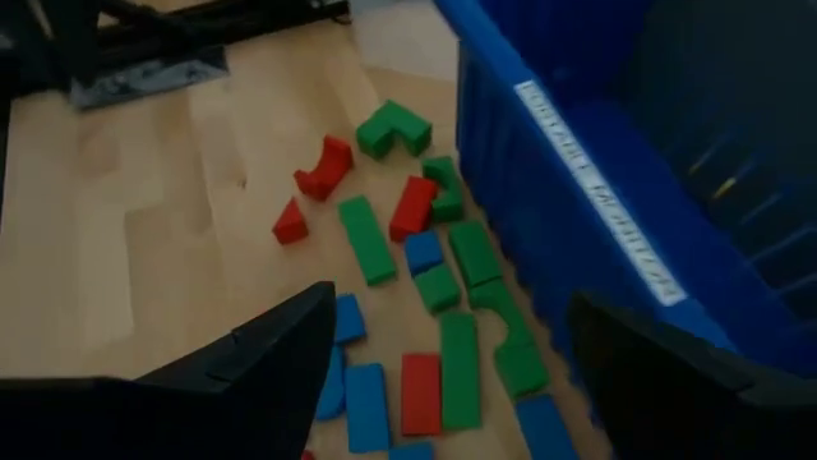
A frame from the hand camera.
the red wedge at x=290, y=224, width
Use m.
0.030 meters
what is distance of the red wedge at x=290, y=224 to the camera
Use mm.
387 millimeters
